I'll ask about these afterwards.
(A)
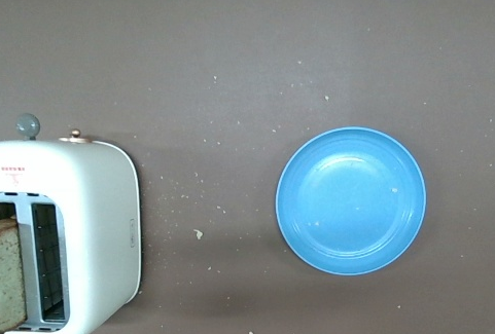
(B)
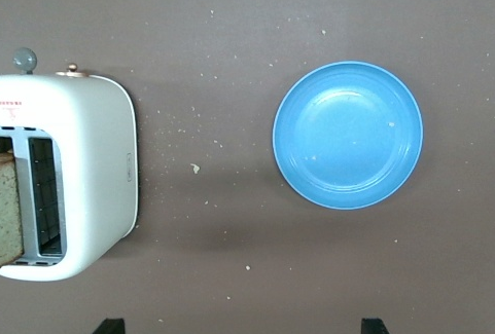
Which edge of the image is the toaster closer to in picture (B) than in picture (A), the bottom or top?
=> top
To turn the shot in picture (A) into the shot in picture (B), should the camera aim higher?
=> no
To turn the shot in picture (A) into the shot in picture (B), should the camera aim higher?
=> no
